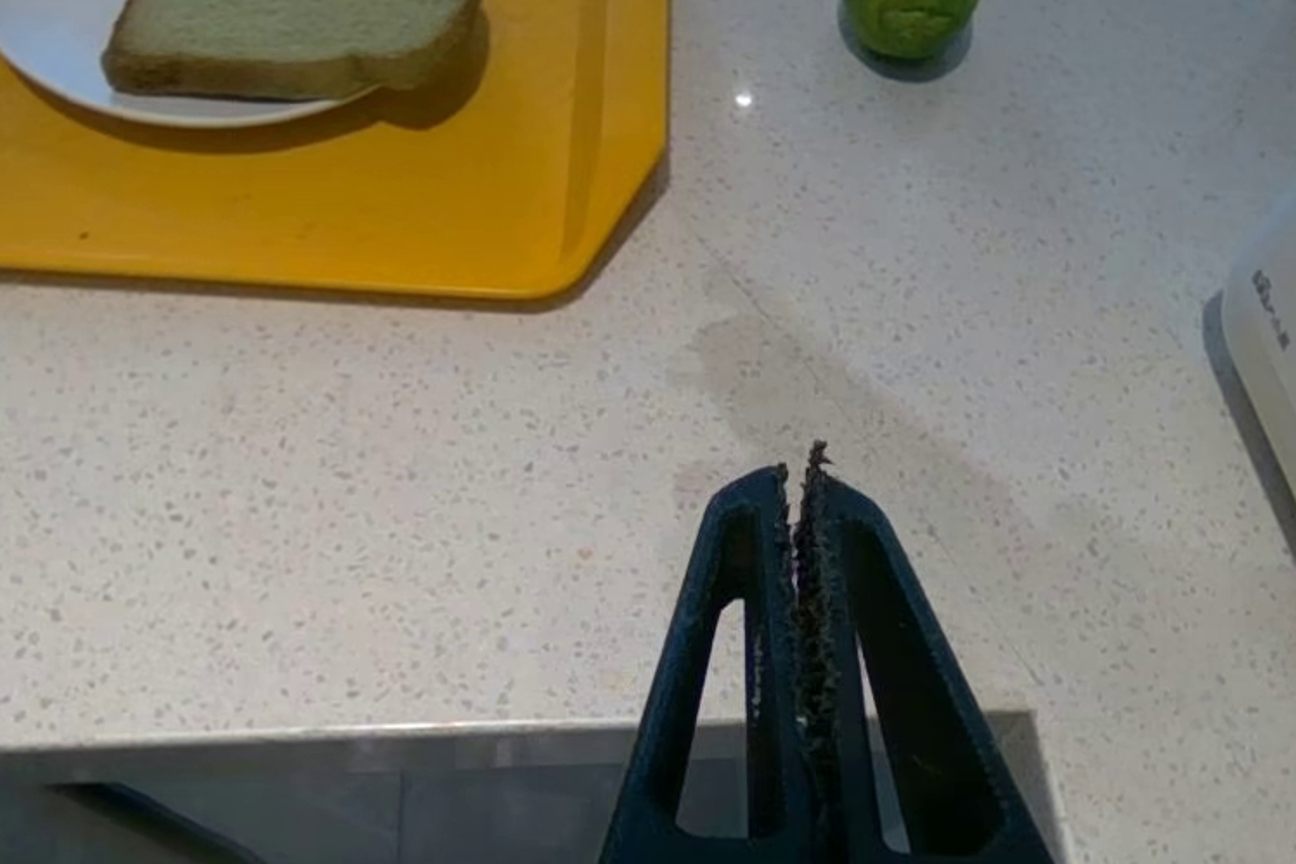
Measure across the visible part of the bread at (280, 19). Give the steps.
Real size ≈ 13.8 cm
Opposite edges: (120, 19), (475, 19)
Size in pixels = 475 - 120 = 355 px
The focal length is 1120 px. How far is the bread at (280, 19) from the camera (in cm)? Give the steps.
Distance from the camera = focal length * real size / size in pixels = 1120 * 13.8 / 355 = 43.5 cm
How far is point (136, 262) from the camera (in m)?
0.404
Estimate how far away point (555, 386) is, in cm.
41.0
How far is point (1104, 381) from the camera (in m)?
0.437
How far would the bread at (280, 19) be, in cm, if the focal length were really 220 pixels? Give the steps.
Distance from the camera = focal length * real size / size in pixels = 220 * 13.8 / 355 = 8.6 cm
